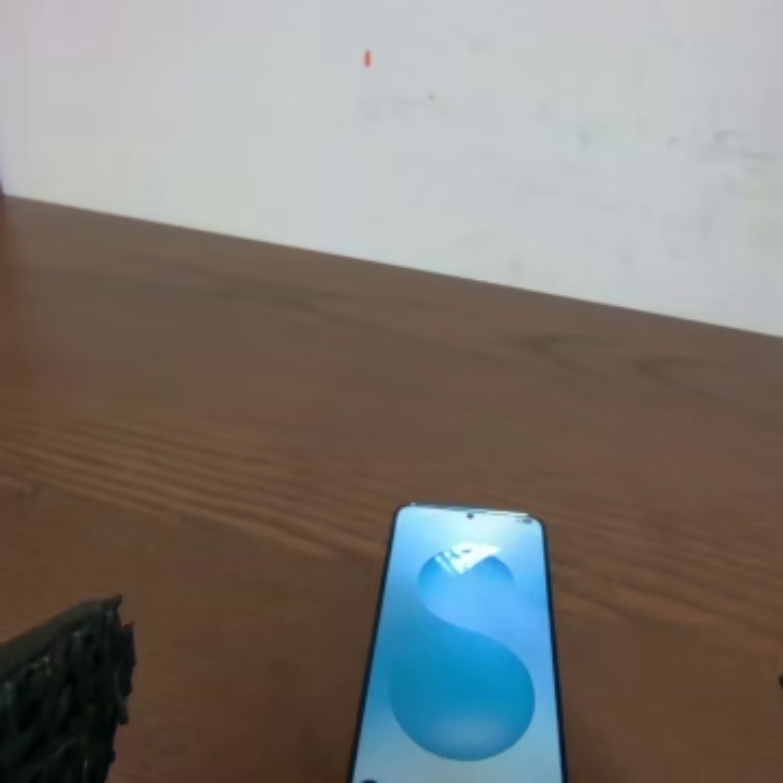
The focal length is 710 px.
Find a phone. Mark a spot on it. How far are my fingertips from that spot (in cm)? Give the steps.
Where the fingertips would meet: pixel (459, 642), depth ≈ 9.5 cm
Phone: pixel (457, 725), depth ≈ 25.5 cm
Forward = object depth − fingertip depth = 25.5 − 9.5 = 16.0 cm
Right of the fingertips ≈ -0.2 cm
Down from the fingertips ≈ 8.7 cm
Straight-line distance = √(forward² + right² + down²) = √(16.0² + (-0.2)² + 8.7²) = 18.2 cm
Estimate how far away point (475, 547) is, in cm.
33.1
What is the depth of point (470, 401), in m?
0.455
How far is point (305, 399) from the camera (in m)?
0.435
